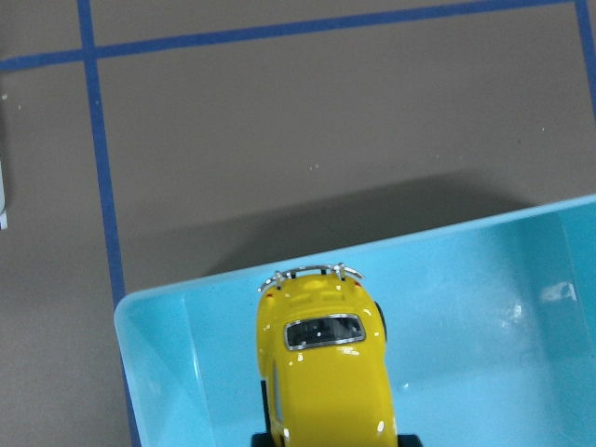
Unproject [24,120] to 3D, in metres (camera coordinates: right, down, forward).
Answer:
(-0.214, -0.079, 0.335)

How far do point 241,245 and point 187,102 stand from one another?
119 mm

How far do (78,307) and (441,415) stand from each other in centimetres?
28.9

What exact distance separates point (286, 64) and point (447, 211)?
0.17 m

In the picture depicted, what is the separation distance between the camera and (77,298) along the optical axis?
0.33 meters

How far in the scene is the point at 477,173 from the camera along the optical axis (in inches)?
13.06

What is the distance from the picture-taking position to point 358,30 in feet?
1.11

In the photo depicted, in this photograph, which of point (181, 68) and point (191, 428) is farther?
point (181, 68)

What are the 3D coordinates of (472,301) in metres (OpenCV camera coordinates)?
(0.133, 0.061, 0.328)

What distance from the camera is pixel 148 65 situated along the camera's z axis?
33.6cm

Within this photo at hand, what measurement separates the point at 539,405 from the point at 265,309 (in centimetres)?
28.5

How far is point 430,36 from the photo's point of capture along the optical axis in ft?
1.11

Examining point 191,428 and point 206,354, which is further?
point 206,354

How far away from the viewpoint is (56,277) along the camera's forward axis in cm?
33.0

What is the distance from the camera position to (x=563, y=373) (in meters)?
0.32

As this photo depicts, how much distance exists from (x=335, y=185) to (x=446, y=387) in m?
0.17

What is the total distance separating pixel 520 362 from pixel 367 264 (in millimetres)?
138

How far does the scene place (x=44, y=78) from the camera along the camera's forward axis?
1.103 ft

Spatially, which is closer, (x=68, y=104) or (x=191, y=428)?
(x=191, y=428)

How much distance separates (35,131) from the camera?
0.33 meters

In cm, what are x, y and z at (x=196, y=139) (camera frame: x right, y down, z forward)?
(-7.9, -6.4, 33.3)
